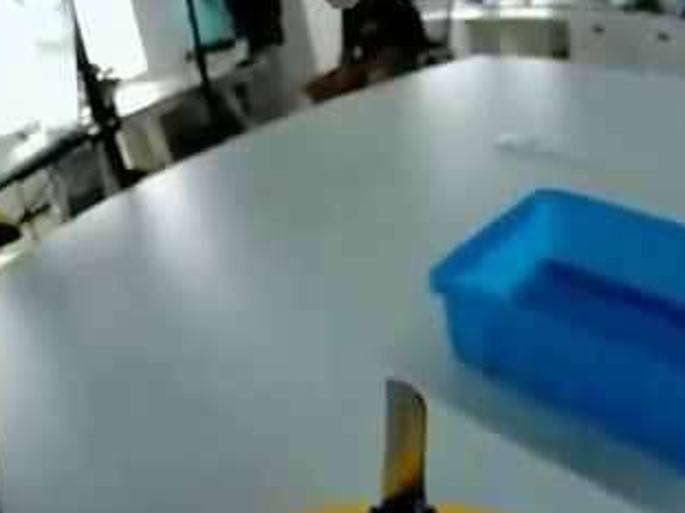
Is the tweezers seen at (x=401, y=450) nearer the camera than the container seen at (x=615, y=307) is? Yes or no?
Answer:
Yes.
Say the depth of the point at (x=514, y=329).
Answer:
7.9 in.
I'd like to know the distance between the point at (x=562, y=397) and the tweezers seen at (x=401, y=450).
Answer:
5.7 in.
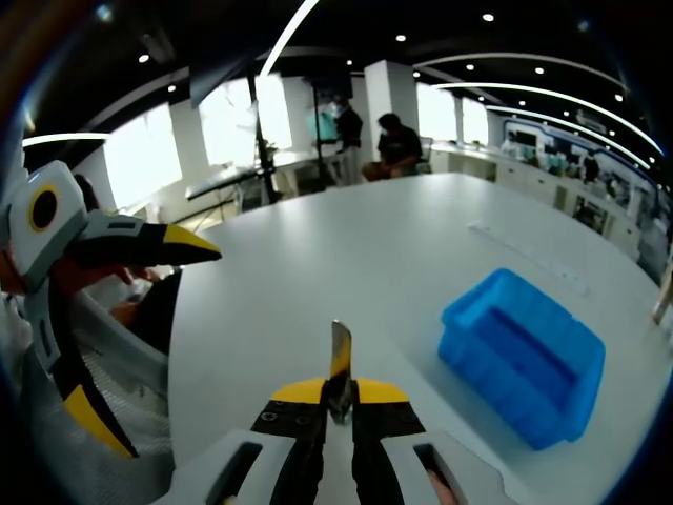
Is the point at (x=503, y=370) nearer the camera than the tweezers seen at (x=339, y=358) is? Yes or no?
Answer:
No.
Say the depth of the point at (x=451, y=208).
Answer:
20.0 in.
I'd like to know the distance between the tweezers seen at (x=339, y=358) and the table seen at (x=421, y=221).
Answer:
16.7 in.
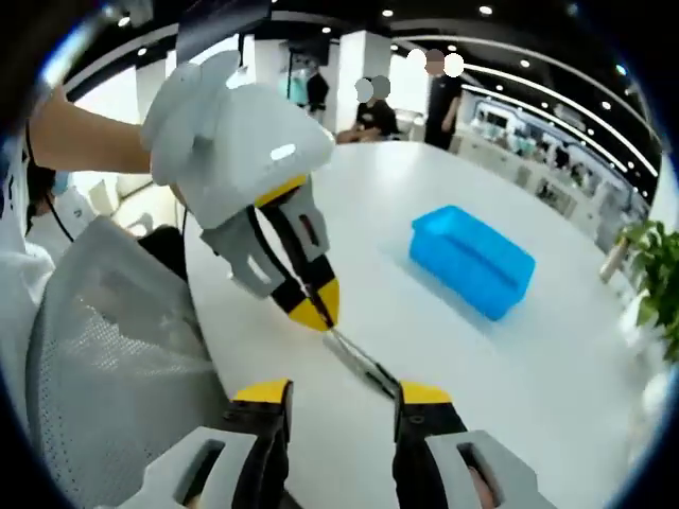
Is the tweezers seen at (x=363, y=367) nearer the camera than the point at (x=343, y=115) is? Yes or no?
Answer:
Yes.
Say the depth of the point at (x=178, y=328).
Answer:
8.1 in.
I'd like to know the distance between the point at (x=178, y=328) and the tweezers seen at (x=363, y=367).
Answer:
8.4 in.
